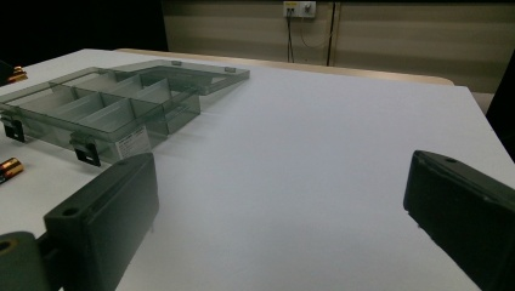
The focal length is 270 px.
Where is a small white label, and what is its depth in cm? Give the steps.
Pixel: (133, 144)
Endpoints: (117, 146), (148, 138)
Size in the image = sqrt((148 - 117)**2 + (146 - 138)**2) = 32 px
Actual size ~ 3.1 cm
Distance from the camera = focal length * actual size / size in the image = 270 * 3.1 / 32 = 26.2 cm
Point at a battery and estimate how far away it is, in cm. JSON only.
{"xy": [13, 166], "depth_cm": 24.3}
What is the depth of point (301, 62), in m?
1.563
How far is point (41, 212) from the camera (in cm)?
20.5
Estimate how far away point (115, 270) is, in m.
0.069
